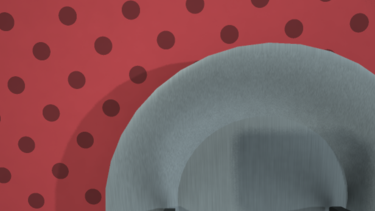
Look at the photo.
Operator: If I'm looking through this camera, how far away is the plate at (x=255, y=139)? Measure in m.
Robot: 0.124 m
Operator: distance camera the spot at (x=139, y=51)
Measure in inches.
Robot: 4.9 in
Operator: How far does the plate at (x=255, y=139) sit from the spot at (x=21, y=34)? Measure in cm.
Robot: 12.2 cm
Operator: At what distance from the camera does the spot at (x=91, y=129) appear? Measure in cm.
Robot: 12.9 cm
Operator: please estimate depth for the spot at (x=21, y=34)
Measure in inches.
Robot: 4.9 in
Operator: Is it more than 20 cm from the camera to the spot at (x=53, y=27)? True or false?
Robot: false
